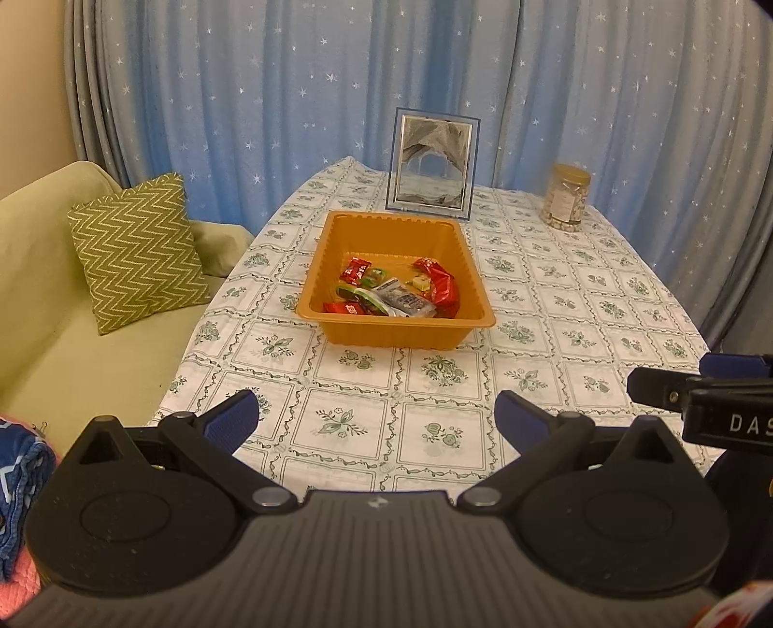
Q: Confirm or deny: the orange tray is wider than 50 centimeters. Reply YES or NO.
A: NO
Q: farther from camera: the red candy at pixel [444, 293] or the zigzag cushion?
A: the zigzag cushion
Q: What's the camera depth reading for the orange tray, in centimetres?
A: roughly 58.9 centimeters
